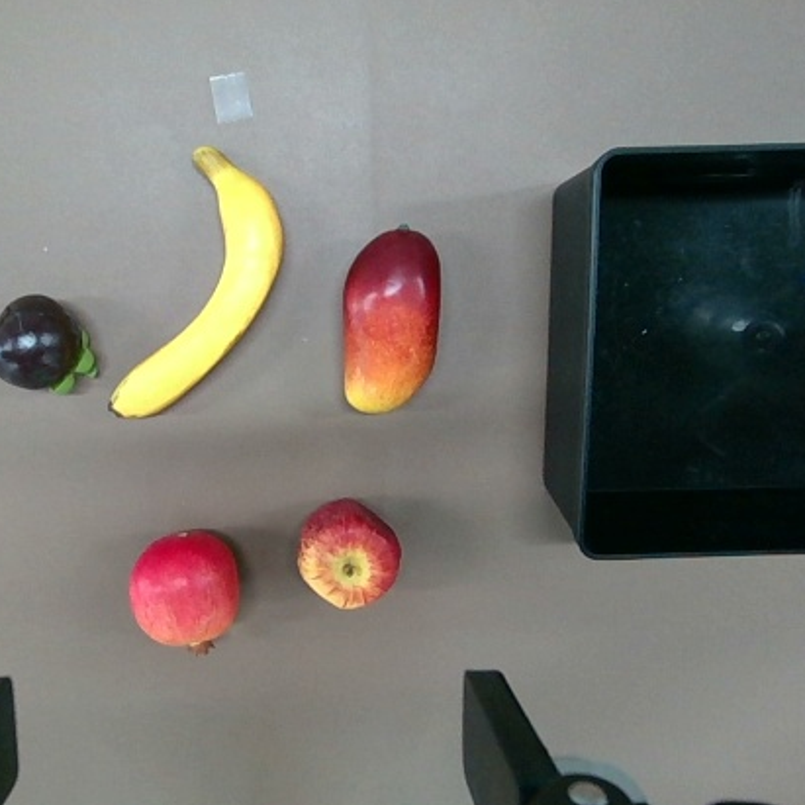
### At what distance from the camera does the apple seen at (349,547) appear? I need it in inches.
19.7 inches

### how far is the banana seen at (189,357) in front of gripper along the direction its pointing
I need it in inches.
13.6 inches

### Could you tell me the side and height adjustment to line the gripper up with the banana seen at (189,357)? I need it in inches.
Left by 2.3 inches, up by 2.5 inches

### If you want to line up with the apple seen at (349,547), is it a left or a right move?
Right

